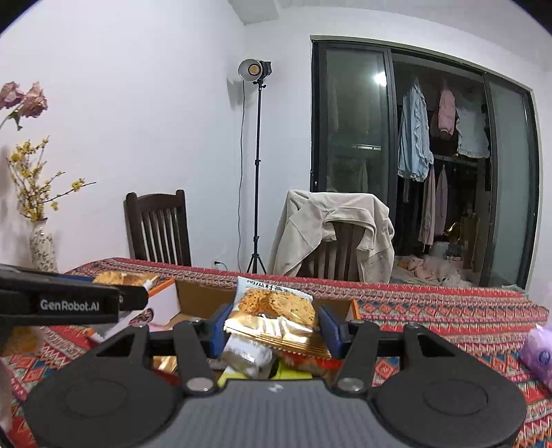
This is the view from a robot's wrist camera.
### Is the separation between point x=337, y=227 and the camera under 900 mm?
no

### Distance of point x=352, y=240 from the lens, in mm?
Close to 1159 mm.

### Distance of point x=493, y=243 from the lens, in mm?
Close to 1713 mm.

### How much distance lies between point x=352, y=240 and point x=140, y=188, point to point, in mm?
Best guess: 961 mm.

### What is the distance between point x=81, y=172 and point x=493, y=243, measured point to point, in mm?
Roughly 2830 mm in a straight line.

### Between point x=204, y=180 and point x=337, y=227, how far is it, in mm?
Straight line: 804 mm.

